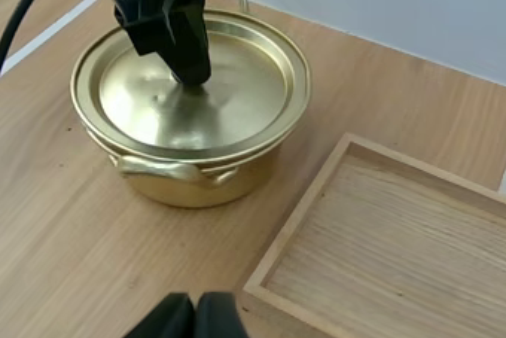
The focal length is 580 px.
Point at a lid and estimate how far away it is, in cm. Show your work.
Pixel: (131, 103)
Endpoints: (80, 113), (307, 68)
Apparent size = √((307 − 80)² + (113 − 68)²) = 231 px
Real size ≈ 16.5 cm
Distance from the camera = focal length × real size / apparent size = 580 × 16.5 / 231 = 41.4 cm
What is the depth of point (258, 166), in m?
0.411
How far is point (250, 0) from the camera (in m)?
0.611
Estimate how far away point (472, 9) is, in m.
0.495
